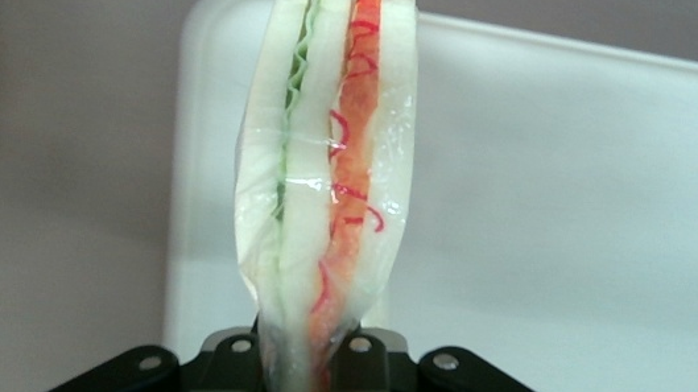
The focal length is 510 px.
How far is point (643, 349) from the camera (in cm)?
29.8
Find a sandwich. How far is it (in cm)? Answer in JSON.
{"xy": [325, 201], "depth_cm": 14.2}
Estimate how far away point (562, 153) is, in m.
0.264
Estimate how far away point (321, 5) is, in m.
0.173
